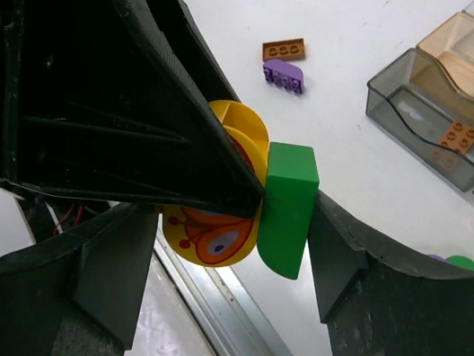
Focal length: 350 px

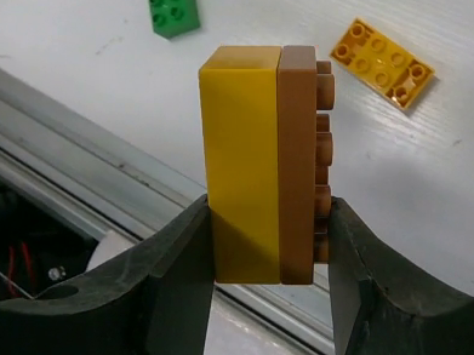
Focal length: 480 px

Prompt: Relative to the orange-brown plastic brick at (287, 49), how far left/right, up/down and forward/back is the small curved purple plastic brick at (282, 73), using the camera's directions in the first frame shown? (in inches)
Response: left: 0.5, down: 1.8 and back: 1.8

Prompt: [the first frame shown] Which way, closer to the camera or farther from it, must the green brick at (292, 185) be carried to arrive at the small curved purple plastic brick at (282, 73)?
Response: farther

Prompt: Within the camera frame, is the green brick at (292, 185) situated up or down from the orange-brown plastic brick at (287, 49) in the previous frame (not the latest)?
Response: down

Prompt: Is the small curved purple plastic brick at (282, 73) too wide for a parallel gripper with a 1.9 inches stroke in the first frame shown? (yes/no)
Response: No.

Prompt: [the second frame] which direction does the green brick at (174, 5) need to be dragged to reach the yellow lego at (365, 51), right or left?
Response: right

